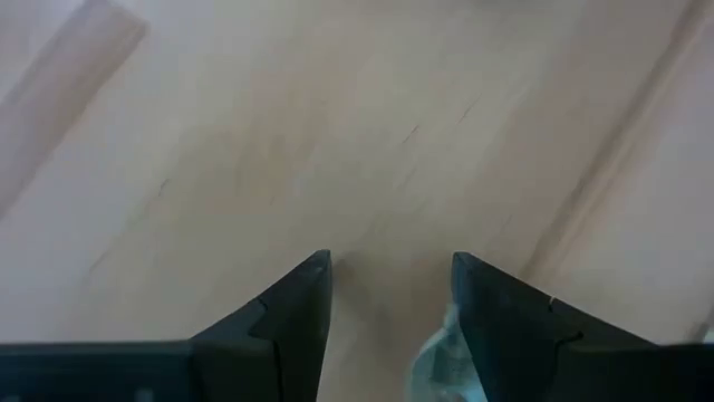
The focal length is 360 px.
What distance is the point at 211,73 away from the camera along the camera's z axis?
0.370 ft

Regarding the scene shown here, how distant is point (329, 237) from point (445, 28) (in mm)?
76

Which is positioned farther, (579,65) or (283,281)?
(579,65)

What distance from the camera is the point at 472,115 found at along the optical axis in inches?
4.46

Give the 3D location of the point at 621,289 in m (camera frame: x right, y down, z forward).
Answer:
(0.082, 0.026, 0.111)

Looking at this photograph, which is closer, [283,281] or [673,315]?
[283,281]

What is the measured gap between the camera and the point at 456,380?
109 millimetres

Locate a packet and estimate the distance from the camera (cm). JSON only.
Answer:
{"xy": [437, 360], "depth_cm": 10.9}

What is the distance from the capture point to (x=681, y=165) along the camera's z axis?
11.4 cm

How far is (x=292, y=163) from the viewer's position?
0.366ft

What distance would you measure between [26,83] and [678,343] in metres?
0.218

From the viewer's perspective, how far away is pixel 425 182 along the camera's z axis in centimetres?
11.2

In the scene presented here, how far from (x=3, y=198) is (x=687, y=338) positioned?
215 mm

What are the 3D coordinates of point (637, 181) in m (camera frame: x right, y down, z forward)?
(0.088, -0.007, 0.113)

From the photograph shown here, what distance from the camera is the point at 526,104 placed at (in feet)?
0.374

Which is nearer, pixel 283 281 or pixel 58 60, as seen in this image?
pixel 283 281

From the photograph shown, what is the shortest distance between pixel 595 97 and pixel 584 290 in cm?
6.1

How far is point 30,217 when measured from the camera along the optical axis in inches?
4.32
